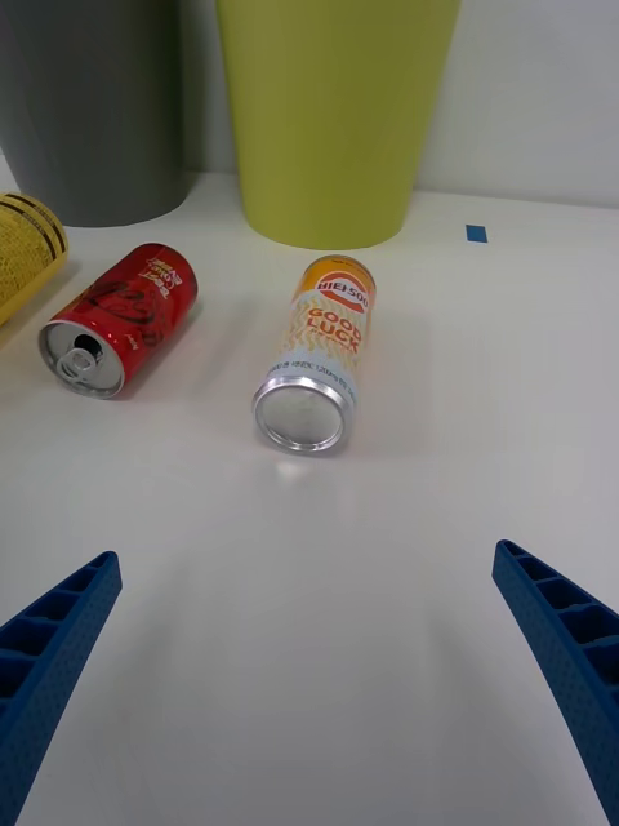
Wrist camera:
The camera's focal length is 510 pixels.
Q: How far should the jaws open to grab the shorter red can at pixel column 119, row 315?
1: 10 cm 2: 5 cm
A: 2
Q: How much does the shorter red can at pixel column 119, row 315 measure along its longest side?
1: 7 cm 2: 11 cm
A: 2
Q: What is the true 3D distance from the orange-and-white can at pixel column 321, row 350 to the shorter red can at pixel column 119, row 315?
1: 41 cm 2: 22 cm 3: 12 cm 4: 6 cm
A: 3
